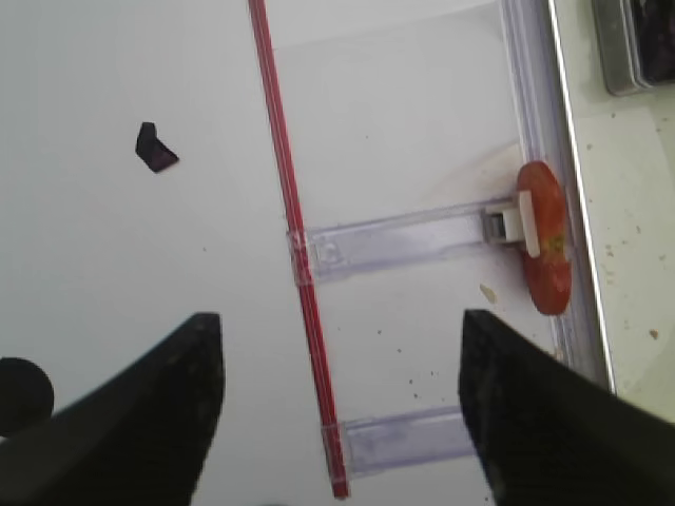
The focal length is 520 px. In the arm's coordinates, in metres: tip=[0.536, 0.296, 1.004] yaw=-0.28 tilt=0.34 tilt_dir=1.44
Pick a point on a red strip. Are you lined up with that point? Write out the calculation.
Red strip: at (258, 16)
Going straight down, the gripper lands at: (355, 255)
Gap right in the picture ≈ -0.065 m
Gap up in the picture ≈ 0.163 m
Picture right, in the arm's axes = (cos(yaw), sin(yaw)) = (cos(-0.28), sin(-0.28)) = (0.961, -0.276)
Picture up, in the arm's axes = (-sin(yaw), cos(yaw)) = (0.276, 0.961)
Move = gap right × picture right + gap up × picture up = -0.065 × (0.961, -0.276) + 0.163 × (0.276, 0.961) = (-0.017, 0.175) m
Goal = tip + move = (0.536, 0.296) + (-0.017, 0.175) = (0.519, 0.471) m
Length of the move = √((-0.017)² + 0.175²) = 0.176 m
Lined up (within 0.02 m)? 0.176 ≥ 0.02, so no
